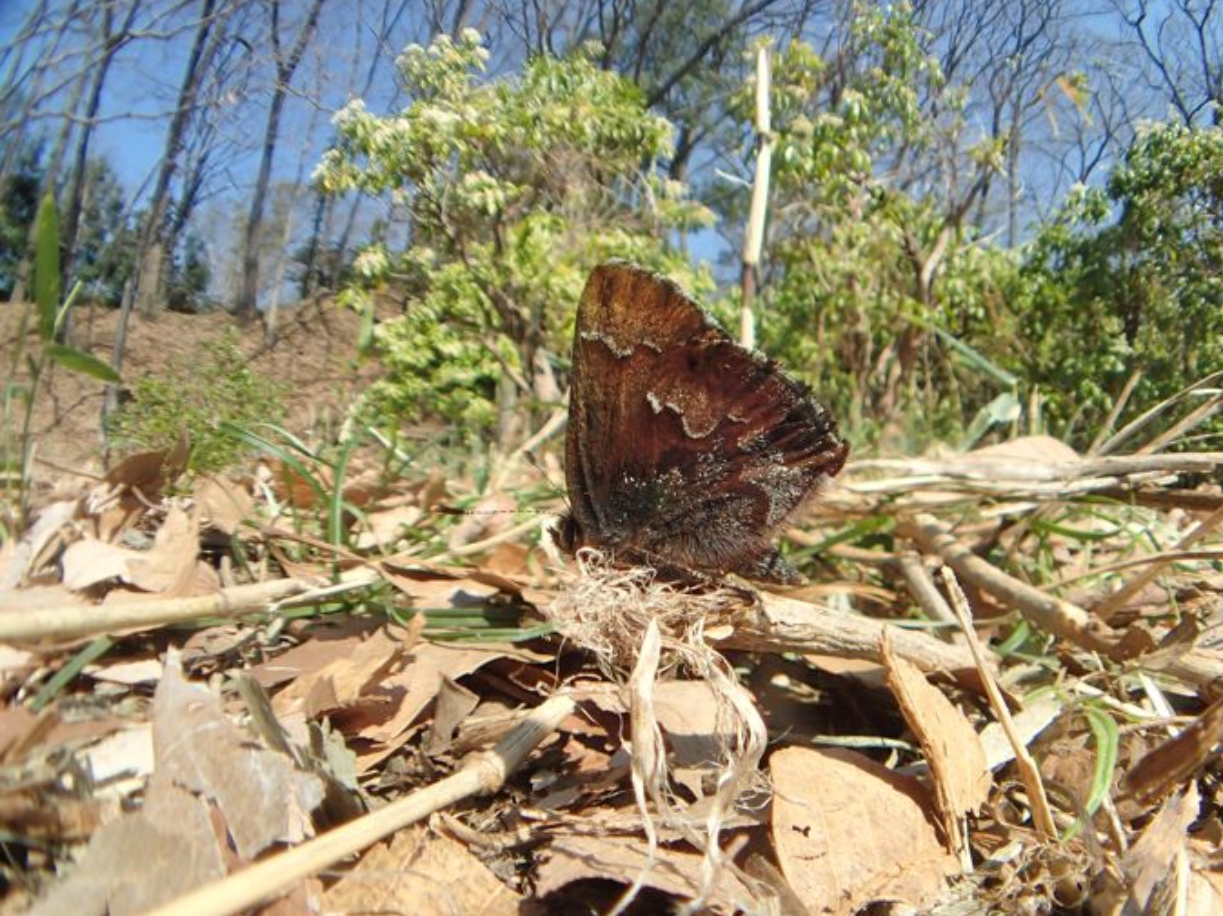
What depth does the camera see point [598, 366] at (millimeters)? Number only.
84

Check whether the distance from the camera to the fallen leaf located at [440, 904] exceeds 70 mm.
no

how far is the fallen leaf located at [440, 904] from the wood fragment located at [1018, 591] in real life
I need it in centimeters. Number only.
4.2

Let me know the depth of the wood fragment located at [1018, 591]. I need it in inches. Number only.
2.8

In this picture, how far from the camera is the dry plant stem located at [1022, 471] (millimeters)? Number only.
84

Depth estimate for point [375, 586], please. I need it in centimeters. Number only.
6.8

